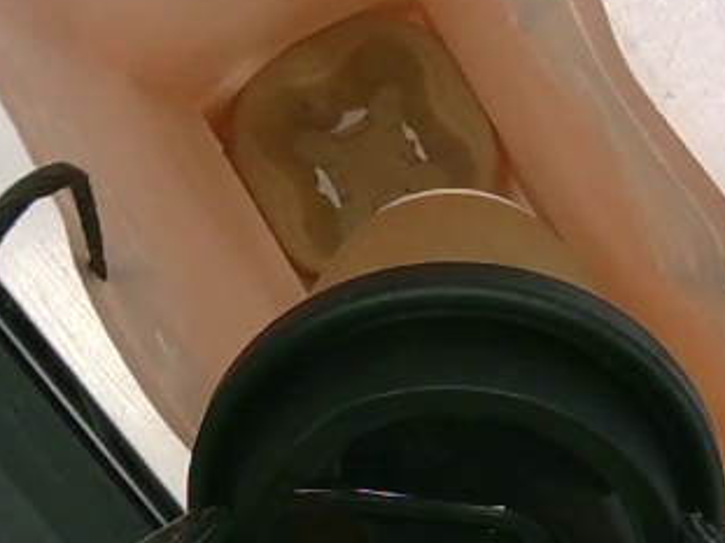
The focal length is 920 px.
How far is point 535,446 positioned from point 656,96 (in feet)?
1.201

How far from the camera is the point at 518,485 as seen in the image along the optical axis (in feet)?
0.433

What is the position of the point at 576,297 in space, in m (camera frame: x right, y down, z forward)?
(0.032, 0.004, 0.134)

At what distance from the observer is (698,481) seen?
5.28 inches

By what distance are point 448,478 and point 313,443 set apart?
21 mm

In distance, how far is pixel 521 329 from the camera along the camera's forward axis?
134mm

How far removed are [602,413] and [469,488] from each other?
23 mm

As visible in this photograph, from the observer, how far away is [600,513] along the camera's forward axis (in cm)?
13.1

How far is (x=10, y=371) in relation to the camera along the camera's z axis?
455mm

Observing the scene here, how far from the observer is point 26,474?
452 mm

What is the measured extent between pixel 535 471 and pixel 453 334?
0.023m

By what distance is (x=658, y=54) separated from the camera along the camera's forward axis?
0.456 metres

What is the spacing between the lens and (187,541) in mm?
112

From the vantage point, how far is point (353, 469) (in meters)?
0.135

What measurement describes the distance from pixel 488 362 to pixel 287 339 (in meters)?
0.031

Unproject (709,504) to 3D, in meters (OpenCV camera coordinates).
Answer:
(0.053, 0.036, 0.134)

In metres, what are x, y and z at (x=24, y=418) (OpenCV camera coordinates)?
(-0.162, 0.071, 0.454)

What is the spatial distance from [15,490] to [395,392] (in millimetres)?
379
